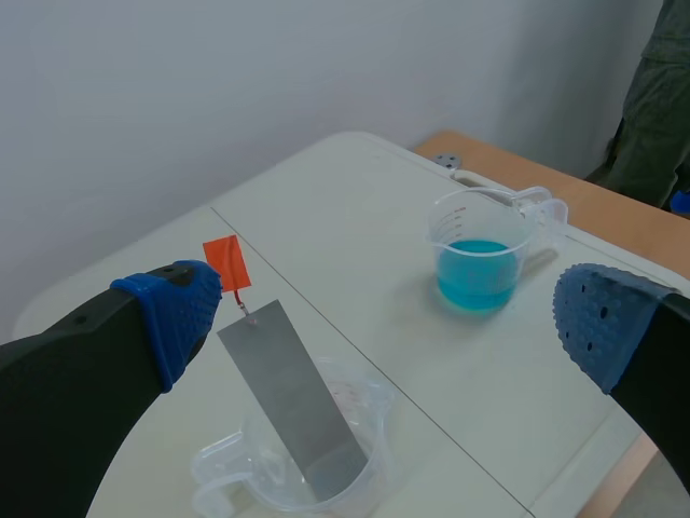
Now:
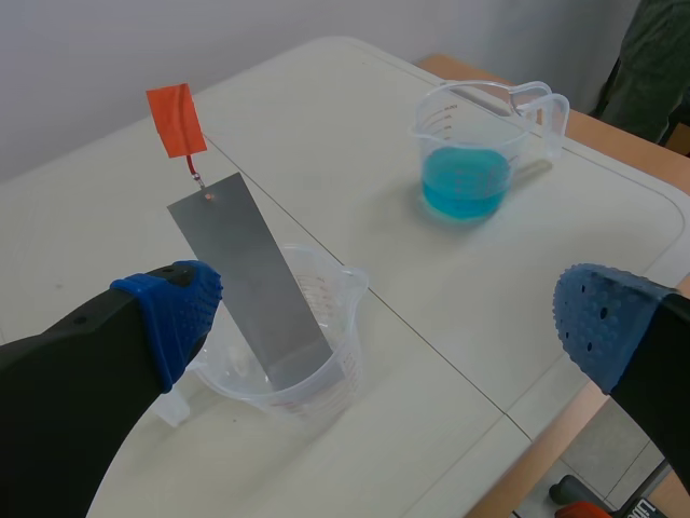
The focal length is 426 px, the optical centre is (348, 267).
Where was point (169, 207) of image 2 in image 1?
[218, 333]
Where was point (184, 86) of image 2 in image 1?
[233, 238]
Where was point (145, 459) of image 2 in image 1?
out of view
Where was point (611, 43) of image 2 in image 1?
[612, 104]
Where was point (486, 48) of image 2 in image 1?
[491, 120]
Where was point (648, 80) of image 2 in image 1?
[652, 137]
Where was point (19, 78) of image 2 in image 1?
[75, 186]
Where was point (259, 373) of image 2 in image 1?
[295, 476]
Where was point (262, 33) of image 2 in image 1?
[284, 128]
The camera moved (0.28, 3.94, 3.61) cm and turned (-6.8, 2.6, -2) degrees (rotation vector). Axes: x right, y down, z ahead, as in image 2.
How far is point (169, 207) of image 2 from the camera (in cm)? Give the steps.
In image 1: (218, 333)
Lens distortion: small
Corrected for the turn = (218, 333) rotated by (6.8, -2.6, 2) degrees = (197, 278)
Parallax in y = 278 - 207 = 71 px
Pixels from centre = 278 - 267 = 11 px
Depth = (focal length * move down - pixels from centre * move ahead) / parallax = (426 * 3.94 - 11 * 3.61) / 71 = (1678.44 - 39.71) / 71 = 1638.73 / 71 = 23.1 cm
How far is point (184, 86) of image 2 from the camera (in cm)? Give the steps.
In image 1: (233, 238)
Lens distortion: small
Corrected for the turn = (233, 238) rotated by (6.8, -2.6, 2) degrees = (212, 181)
Parallax in y = 181 - 86 = 95 px
Pixels from centre = 181 - 267 = -86 px
Depth = (focal length * move down - pixels from centre * move ahead) / parallax = (426 * 3.94 - (-86) * 3.61) / 95 = (1678.44 - (-310.46)) / 95 = 1988.9 / 95 = 20.9 cm
